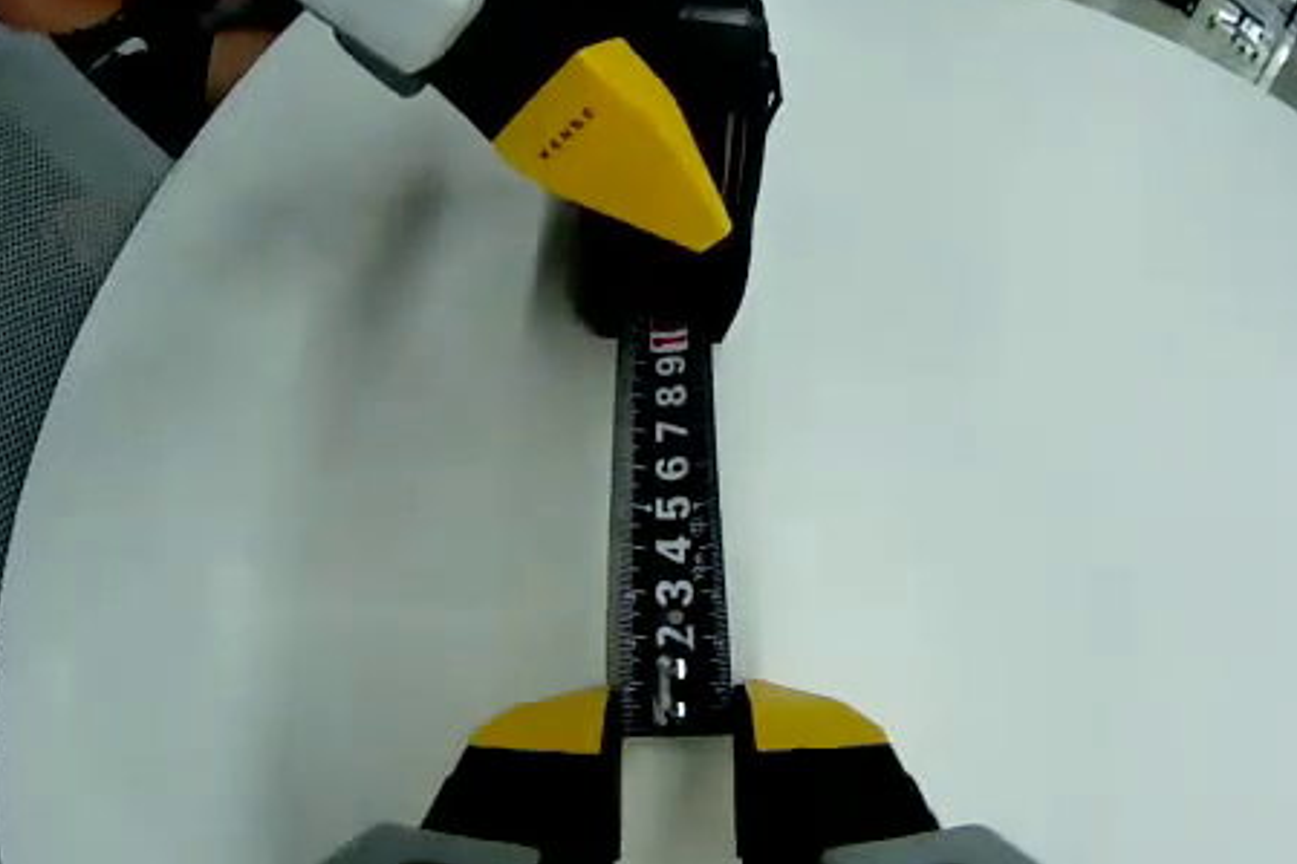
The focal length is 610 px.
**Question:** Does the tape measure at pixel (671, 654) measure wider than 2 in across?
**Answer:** no

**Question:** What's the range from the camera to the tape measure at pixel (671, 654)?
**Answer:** 0.114 m

